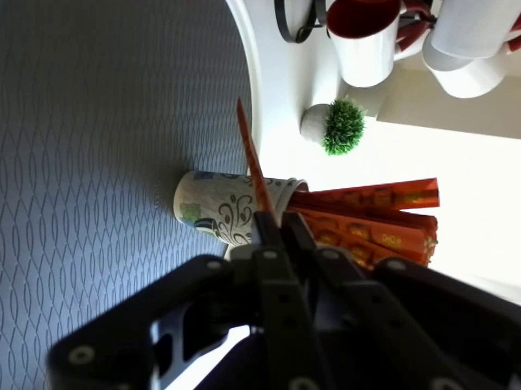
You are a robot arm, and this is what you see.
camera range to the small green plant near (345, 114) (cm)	76.8
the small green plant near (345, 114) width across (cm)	7.6
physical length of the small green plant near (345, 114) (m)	0.108
